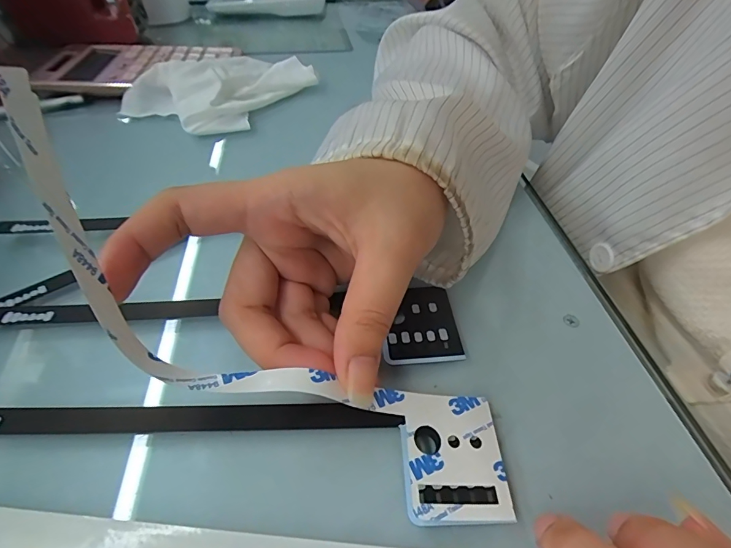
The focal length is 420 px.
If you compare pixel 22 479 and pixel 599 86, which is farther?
pixel 599 86

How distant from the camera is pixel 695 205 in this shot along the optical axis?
195 mm

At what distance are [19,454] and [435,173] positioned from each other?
192mm

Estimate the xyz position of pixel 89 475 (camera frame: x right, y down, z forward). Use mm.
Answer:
(-102, 74, 157)

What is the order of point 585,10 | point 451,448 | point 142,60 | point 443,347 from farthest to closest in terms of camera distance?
point 142,60 → point 585,10 → point 443,347 → point 451,448

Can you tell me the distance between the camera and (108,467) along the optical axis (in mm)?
158

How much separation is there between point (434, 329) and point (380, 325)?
0.053m

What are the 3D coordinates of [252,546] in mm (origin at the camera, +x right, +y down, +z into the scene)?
(-36, 87, 136)

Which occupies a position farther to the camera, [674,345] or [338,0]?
[338,0]

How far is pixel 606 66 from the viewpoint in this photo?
231 mm

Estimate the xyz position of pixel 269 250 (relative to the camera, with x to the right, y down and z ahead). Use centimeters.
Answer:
(-4.0, -1.0, 17.3)

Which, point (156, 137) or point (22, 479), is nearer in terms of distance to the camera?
point (22, 479)

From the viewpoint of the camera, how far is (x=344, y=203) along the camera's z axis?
0.163m

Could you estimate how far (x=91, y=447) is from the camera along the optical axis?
0.532 ft

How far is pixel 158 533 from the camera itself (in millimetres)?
138

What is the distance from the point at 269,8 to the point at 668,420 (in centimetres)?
63.3

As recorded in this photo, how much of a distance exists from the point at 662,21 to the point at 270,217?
0.693 feet

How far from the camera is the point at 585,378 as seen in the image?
213mm

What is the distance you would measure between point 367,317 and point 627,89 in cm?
19.8

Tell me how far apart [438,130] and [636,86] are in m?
0.128

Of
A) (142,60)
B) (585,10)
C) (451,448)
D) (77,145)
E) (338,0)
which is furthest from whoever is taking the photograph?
(338,0)

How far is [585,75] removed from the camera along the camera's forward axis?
0.269 m

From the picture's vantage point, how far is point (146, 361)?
0.479ft
